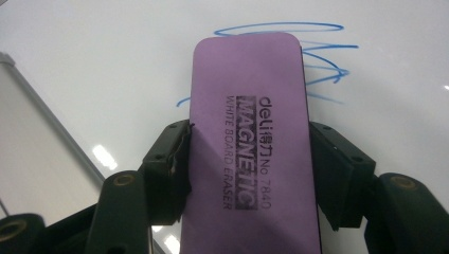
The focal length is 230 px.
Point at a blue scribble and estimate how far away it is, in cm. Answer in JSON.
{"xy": [334, 73], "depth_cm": 12.8}
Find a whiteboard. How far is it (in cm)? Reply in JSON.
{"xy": [100, 52], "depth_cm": 15.3}
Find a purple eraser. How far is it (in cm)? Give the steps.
Position in the image: (250, 212)
Opposite edges: (191, 143), (309, 143)
Apparent span = 309 - 191 = 118 px
Physical span: about 4.3 cm
Depth = focal length * physical span / apparent span = 230 * 4.3 / 118 = 8.4 cm
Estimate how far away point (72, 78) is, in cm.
14.9
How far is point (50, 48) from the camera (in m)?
0.16
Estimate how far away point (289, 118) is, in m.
0.09
